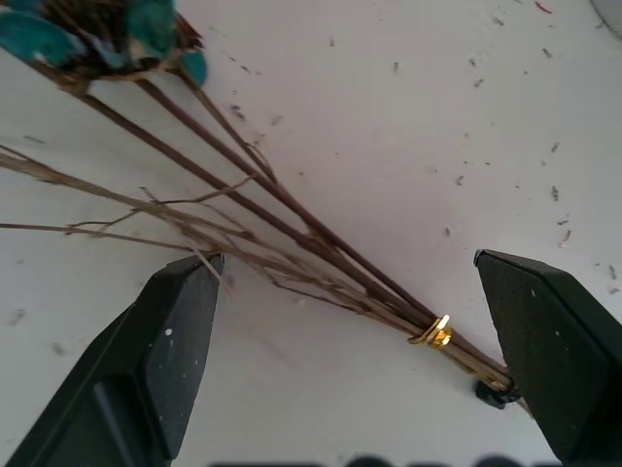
What's the camera's distance to the surface at (x=472, y=125), in inches? No need to be exact. Answer: 5 inches
distance from camera to the surface at (x=325, y=191), in inches? No need to be exact. Answer: 5 inches
Can you tell how far the surface at (x=482, y=362) is from the camera, in inches? No need to be exact. Answer: 5 inches
Depth of the surface at (x=50, y=194) from the viewer, in inches? No need to be exact. Answer: 4 inches
Let me know the depth of the surface at (x=323, y=156). In inches, please. No need to be exact. Answer: 5 inches
